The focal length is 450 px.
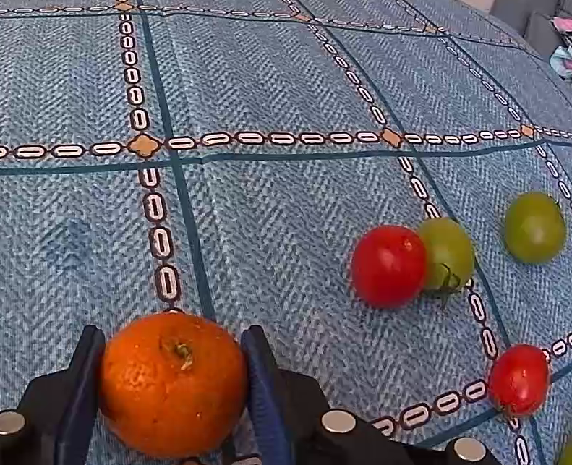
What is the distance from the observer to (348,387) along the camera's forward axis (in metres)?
0.142

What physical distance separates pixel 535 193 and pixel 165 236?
17.7 centimetres

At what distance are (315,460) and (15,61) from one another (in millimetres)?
219

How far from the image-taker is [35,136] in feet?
0.529

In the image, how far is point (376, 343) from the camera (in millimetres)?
154

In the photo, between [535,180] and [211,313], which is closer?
[211,313]

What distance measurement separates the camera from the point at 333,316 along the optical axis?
0.511 ft

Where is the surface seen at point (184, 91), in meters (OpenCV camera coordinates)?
(-0.047, -0.068, 0.202)

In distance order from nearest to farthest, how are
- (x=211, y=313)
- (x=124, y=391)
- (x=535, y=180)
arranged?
(x=124, y=391), (x=211, y=313), (x=535, y=180)

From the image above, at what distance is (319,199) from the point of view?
0.187 m

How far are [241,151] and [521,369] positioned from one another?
0.473 ft

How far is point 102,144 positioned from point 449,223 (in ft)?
0.473

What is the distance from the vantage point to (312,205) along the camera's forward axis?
0.604 feet

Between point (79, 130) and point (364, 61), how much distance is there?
7.26 inches

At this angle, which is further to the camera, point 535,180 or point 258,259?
point 535,180

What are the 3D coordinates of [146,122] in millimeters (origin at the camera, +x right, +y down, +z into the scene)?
(-60, -49, 184)

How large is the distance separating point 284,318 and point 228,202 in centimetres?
5.1

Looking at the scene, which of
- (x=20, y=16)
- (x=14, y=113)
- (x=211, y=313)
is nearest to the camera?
(x=211, y=313)

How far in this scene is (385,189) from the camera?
8.03 inches

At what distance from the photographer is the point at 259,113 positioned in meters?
0.208

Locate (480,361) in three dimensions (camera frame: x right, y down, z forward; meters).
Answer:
(0.082, 0.050, 0.164)

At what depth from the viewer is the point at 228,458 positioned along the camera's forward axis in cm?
11.5

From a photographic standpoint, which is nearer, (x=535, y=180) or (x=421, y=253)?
(x=421, y=253)
